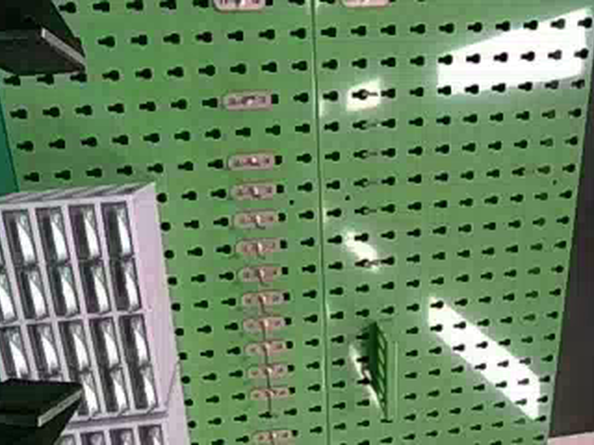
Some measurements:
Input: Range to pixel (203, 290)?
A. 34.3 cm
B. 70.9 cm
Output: B. 70.9 cm
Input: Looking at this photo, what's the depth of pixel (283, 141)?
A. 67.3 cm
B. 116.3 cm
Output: A. 67.3 cm
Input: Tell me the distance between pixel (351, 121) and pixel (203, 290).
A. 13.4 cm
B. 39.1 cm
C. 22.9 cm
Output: B. 39.1 cm
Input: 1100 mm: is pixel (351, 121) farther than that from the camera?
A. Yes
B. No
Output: B. No
